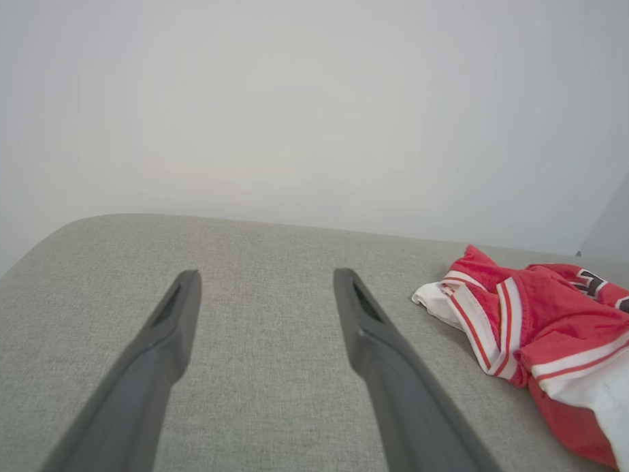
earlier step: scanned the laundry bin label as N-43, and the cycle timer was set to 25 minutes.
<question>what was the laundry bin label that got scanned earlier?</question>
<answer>it was N-43</answer>
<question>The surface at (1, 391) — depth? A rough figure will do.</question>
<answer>About 0.21m.</answer>
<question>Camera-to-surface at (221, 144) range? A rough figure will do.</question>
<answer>Somewhere near 0.52m.</answer>
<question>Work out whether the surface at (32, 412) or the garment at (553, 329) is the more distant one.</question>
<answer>The garment at (553, 329) is farther.</answer>
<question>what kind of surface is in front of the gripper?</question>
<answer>a grey fabric-like surface</answer>
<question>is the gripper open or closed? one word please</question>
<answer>open</answer>
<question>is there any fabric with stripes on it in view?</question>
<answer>yes, there's a red and white piece with stripes on the right.</answer>
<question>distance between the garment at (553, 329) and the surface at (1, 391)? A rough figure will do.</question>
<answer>It comes to 0.43m.</answer>
